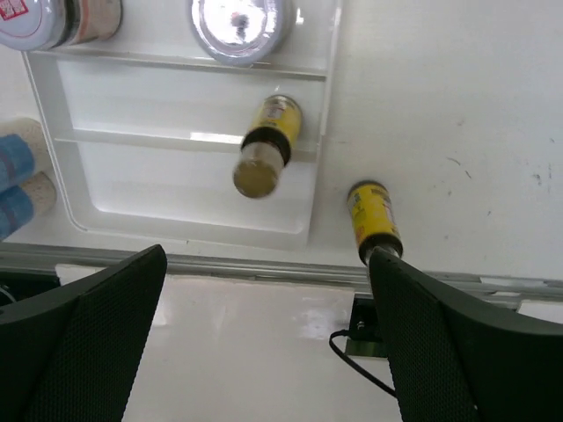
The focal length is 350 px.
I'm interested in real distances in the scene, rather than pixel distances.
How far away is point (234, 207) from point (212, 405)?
0.40 metres

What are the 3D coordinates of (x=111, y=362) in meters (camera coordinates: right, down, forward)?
(-0.052, 0.044, 0.103)

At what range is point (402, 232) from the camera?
39.4 cm

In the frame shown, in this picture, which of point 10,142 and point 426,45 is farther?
point 10,142

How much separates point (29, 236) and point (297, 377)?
0.43 meters

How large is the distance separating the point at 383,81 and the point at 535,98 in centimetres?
13.8

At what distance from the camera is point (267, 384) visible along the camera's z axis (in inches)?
21.77

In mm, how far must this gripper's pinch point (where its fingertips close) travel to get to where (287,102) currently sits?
197

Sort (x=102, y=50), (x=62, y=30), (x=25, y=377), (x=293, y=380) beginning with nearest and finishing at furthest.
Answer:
(x=25, y=377) → (x=62, y=30) → (x=102, y=50) → (x=293, y=380)

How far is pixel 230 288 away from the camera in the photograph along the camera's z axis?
1.504 ft

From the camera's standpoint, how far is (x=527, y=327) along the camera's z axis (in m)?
0.07

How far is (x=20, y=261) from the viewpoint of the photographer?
48.6 cm

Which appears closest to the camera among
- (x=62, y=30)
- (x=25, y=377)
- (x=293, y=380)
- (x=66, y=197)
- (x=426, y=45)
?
(x=25, y=377)

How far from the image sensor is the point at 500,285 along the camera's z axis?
1.379 ft

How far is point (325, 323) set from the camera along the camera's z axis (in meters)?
0.47

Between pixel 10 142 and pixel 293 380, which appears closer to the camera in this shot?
pixel 10 142

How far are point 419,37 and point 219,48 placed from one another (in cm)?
18.2

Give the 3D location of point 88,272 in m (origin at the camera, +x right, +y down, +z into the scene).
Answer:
(-0.268, 0.079, 0.473)

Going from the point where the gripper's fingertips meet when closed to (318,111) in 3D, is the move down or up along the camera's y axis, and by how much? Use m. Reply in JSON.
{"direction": "up", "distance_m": 0.118}

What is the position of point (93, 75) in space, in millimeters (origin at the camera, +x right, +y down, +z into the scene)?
(-186, -139, 337)

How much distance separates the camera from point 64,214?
1.419ft

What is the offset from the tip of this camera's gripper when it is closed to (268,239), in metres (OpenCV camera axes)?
(-0.009, 0.011, 0.256)

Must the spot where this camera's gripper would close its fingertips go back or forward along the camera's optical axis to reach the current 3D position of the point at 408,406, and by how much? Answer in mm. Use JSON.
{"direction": "back", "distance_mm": 46}

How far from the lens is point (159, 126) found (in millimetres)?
356

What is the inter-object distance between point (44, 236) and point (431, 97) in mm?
496

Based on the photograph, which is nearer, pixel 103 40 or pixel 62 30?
pixel 62 30

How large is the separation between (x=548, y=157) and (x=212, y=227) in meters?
0.36
